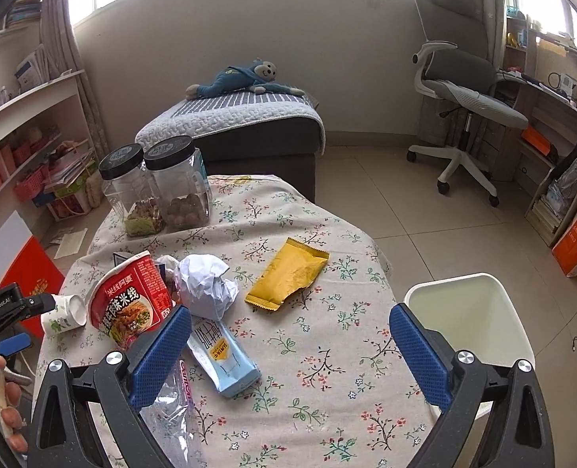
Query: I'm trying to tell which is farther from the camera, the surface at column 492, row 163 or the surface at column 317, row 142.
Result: the surface at column 492, row 163
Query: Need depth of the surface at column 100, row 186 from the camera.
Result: 101 cm
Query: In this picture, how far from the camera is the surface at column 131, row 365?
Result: 6 cm
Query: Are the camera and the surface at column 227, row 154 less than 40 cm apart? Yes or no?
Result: no
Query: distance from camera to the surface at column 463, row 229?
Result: 79 cm
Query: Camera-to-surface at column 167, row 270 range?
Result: 32 cm
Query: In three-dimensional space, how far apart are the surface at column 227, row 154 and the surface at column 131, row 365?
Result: 66 cm
